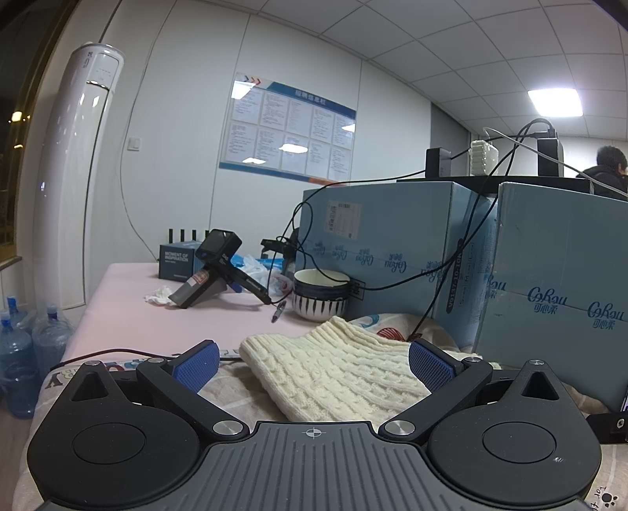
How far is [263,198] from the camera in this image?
2102 millimetres

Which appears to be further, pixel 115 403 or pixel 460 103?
pixel 460 103

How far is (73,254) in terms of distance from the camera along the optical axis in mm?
1078

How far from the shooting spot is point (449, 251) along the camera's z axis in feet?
1.291

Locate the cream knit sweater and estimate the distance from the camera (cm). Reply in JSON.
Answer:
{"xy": [338, 377], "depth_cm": 26.6}

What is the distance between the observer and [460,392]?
73 mm

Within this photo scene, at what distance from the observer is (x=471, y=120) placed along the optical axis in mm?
3062

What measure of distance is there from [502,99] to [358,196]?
10.274 feet

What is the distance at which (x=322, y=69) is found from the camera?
2.110 meters

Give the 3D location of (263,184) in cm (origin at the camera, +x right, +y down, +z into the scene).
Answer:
(-38.0, -63.0, 207.4)

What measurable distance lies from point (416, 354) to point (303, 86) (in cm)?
247.7

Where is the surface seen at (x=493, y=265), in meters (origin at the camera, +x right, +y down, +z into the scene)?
(0.227, -0.005, 0.322)

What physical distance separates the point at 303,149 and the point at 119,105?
144.2 centimetres

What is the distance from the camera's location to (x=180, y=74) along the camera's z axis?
154.8cm

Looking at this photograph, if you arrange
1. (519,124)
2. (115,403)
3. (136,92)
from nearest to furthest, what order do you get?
1. (115,403)
2. (136,92)
3. (519,124)

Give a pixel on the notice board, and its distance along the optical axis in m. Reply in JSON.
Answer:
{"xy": [291, 130], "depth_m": 2.099}

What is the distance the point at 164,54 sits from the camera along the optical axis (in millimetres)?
1436

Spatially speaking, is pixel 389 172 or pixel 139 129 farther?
pixel 389 172

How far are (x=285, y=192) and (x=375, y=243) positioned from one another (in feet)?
5.848
